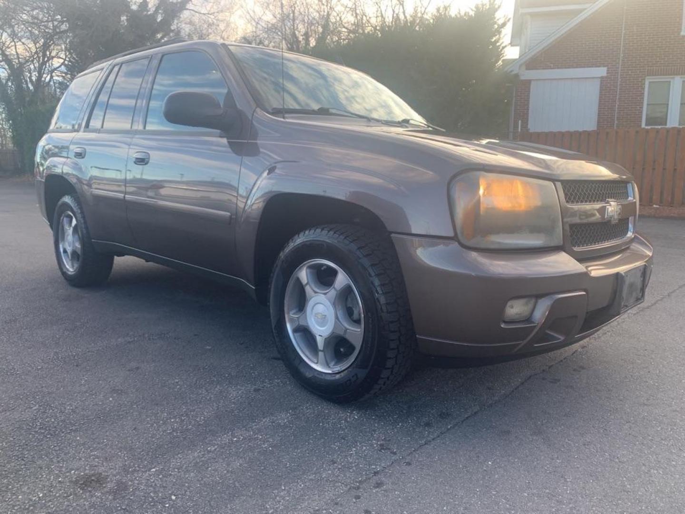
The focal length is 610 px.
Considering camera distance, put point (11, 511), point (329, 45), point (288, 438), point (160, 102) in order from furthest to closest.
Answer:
point (329, 45) > point (160, 102) > point (288, 438) > point (11, 511)

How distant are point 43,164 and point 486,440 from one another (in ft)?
14.8

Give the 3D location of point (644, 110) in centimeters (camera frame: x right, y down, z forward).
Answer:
(898, -436, 1802)

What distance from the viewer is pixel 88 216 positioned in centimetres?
467

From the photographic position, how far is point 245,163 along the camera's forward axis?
3236 mm

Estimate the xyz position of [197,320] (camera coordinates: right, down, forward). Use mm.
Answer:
(-1031, 452, 4312)

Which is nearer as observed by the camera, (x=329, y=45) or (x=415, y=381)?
(x=415, y=381)

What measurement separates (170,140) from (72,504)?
233cm

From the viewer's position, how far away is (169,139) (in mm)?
3807

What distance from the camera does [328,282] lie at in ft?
9.83

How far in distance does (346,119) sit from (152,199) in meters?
1.34

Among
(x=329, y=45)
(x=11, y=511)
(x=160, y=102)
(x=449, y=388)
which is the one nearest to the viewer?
(x=11, y=511)

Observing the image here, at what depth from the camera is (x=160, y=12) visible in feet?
77.7

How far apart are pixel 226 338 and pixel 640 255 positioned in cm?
248

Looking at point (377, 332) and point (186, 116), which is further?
point (186, 116)

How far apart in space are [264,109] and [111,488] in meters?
2.06

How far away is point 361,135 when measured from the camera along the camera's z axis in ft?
9.36

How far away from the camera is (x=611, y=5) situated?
59.0 feet

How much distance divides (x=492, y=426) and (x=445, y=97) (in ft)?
46.1

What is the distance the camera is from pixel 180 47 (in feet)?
13.2

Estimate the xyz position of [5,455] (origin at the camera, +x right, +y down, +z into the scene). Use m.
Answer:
(-1.35, 0.79, 2.42)

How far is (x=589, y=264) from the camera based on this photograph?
2697 mm
